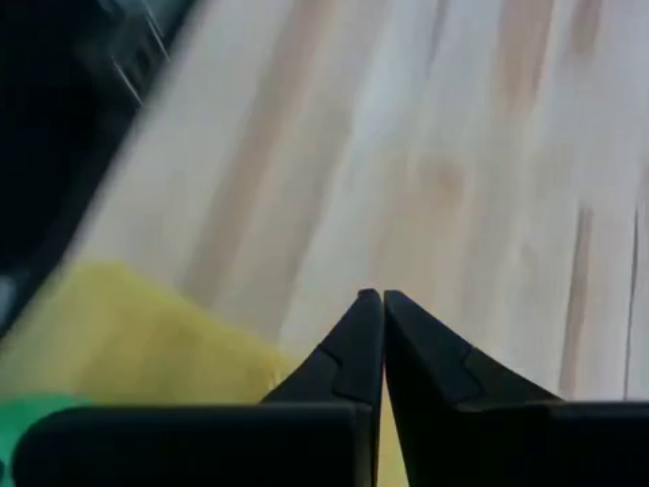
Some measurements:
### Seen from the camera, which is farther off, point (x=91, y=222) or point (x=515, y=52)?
point (x=515, y=52)

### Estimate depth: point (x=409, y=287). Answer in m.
0.280

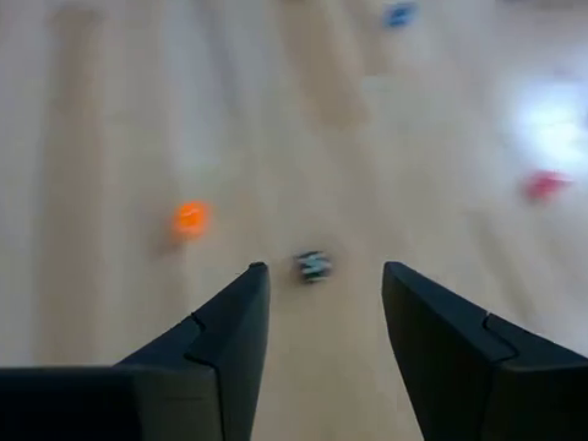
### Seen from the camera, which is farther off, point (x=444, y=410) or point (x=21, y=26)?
point (x=21, y=26)

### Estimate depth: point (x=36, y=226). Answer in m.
0.217

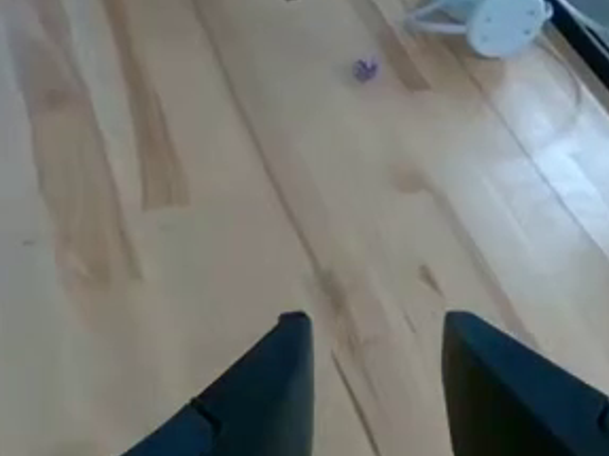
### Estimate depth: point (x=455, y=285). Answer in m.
0.442

